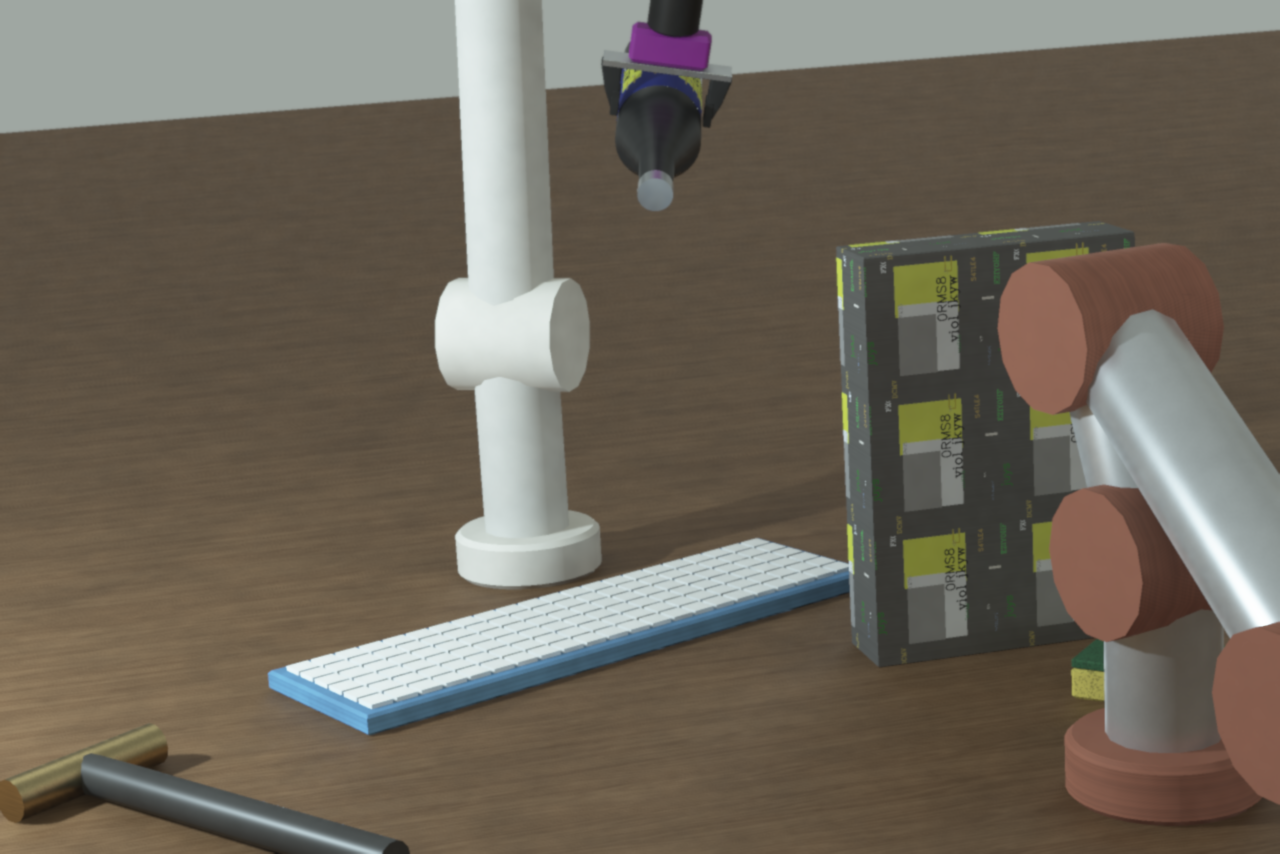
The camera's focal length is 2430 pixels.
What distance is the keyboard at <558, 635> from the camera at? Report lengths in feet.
5.5
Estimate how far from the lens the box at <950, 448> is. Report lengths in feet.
5.2
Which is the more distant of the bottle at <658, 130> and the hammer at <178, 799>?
bottle
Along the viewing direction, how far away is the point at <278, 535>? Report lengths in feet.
6.7
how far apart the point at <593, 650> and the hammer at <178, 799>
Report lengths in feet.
1.1
